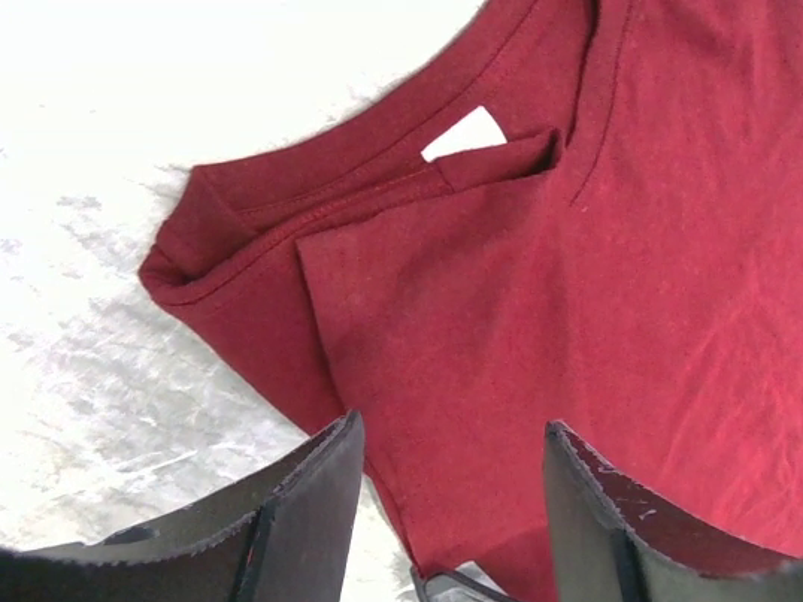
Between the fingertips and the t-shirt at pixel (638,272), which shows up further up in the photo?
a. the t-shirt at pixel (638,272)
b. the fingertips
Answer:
a. the t-shirt at pixel (638,272)
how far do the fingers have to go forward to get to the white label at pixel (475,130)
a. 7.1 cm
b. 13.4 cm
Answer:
b. 13.4 cm
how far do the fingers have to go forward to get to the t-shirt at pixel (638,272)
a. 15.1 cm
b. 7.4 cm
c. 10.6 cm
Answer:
a. 15.1 cm
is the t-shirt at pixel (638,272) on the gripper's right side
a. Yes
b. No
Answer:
a. Yes
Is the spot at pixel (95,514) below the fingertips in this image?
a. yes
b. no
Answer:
a. yes
